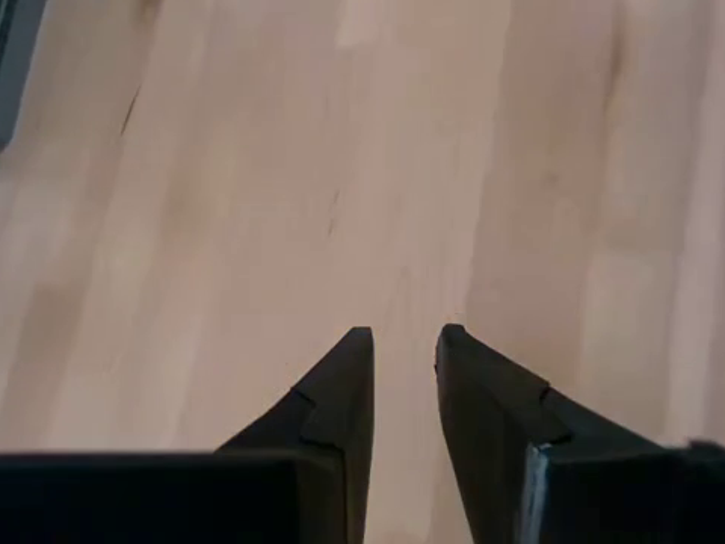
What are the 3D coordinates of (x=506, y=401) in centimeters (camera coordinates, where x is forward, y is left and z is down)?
(7.0, -2.1, 1.8)

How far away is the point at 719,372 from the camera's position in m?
0.185

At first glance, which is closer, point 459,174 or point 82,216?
point 459,174

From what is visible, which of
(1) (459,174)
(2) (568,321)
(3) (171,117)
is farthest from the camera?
(3) (171,117)

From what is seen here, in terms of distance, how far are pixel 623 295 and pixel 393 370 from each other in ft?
0.340

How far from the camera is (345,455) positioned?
0.061 meters

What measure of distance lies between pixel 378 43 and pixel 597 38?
0.111 metres

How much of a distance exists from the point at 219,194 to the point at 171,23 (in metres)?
0.141

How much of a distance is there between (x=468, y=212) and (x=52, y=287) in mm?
272

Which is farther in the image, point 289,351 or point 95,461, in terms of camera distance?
point 289,351

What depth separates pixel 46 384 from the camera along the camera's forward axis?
0.302 meters

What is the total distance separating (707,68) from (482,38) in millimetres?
101

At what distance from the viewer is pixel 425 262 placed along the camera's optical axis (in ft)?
0.768

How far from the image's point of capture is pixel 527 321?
8.37 inches

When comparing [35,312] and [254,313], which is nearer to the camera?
[254,313]

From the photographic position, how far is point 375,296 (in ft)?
0.785

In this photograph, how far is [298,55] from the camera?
287 millimetres

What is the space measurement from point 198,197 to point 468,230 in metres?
0.162

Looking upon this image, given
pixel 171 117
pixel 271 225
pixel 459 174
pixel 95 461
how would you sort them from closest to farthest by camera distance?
pixel 95 461
pixel 459 174
pixel 271 225
pixel 171 117

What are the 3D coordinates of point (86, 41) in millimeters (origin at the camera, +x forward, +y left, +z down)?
(360, 206, -173)

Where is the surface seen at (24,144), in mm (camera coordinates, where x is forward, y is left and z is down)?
(360, 253, -96)

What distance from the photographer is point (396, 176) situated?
24.9 cm

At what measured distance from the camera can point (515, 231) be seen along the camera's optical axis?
0.222 metres
